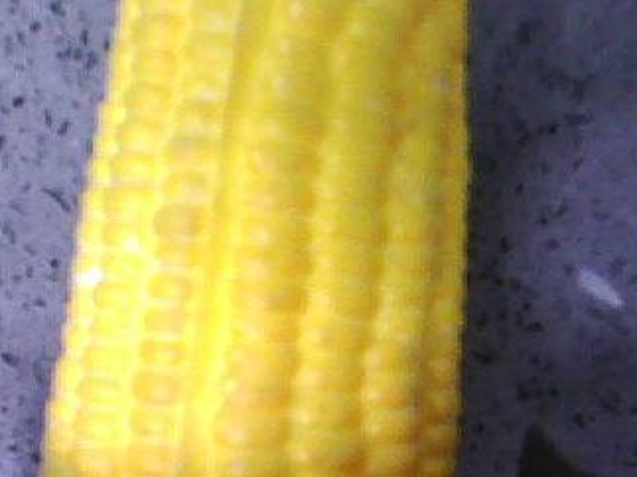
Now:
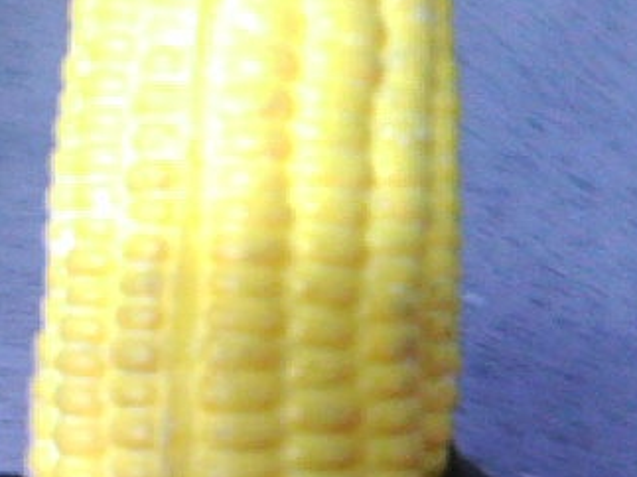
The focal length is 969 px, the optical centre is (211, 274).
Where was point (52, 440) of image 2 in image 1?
moved
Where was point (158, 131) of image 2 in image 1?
moved
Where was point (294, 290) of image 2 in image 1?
moved
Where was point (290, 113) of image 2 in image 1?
moved
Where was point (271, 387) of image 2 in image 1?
moved
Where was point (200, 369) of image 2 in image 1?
moved
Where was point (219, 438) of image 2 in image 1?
moved
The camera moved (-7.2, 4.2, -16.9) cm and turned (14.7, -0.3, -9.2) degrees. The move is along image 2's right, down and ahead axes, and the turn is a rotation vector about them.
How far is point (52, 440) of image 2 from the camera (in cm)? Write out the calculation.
Same point in image 1: it moved, so can't triangulate
Depth by eye ≈ 9.3 cm
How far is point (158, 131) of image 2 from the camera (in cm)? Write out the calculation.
Same point in image 1: it moved, so can't triangulate
Depth by eye ≈ 9.1 cm
